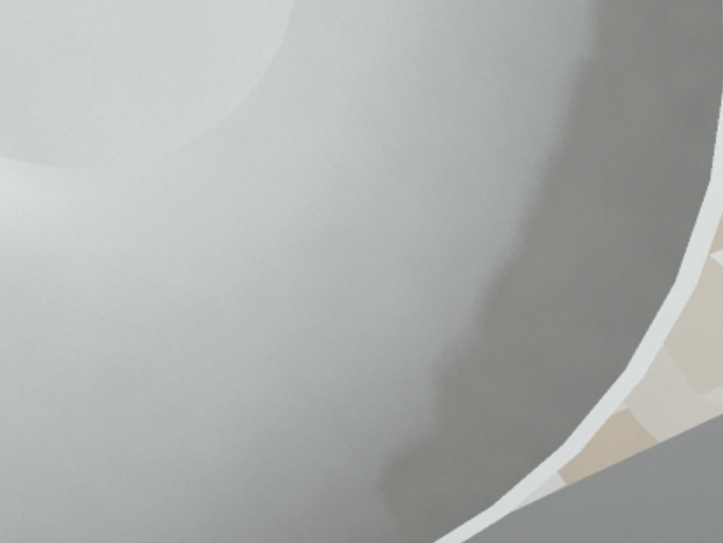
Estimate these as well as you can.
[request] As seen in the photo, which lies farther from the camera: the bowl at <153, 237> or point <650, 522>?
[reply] point <650, 522>
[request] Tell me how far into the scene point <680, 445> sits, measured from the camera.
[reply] ~1.220 m
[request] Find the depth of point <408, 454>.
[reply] ~0.219 m
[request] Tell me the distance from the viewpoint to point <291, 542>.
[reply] ~0.223 m
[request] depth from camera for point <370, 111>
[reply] ~0.226 m
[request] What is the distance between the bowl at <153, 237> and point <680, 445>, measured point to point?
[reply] ~1.043 m
